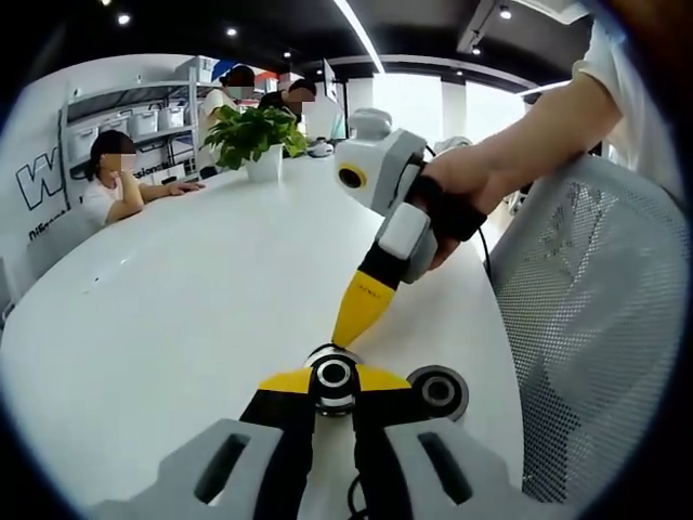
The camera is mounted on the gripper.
The wheel located at (332, 376) lies at a distance from the spot at pixel (169, 173) of about 9.1 ft.
The spot at pixel (169, 173) sits 6.0 ft from the camera.
The camera's distance to the spot at pixel (173, 148) is greater than its distance to the spot at pixel (397, 249) by 6.0 ft.
Out of the wheel located at (332, 376) and the spot at pixel (387, 99), the one further from the camera is the spot at pixel (387, 99).
In this photo, of the spot at pixel (321, 103) and the spot at pixel (224, 440), the one closer to the camera is the spot at pixel (224, 440).
The spot at pixel (321, 103) and the spot at pixel (440, 92) are 9.6 ft apart.
Seen from the camera, the spot at pixel (440, 92) lies at a depth of 13.0 ft.
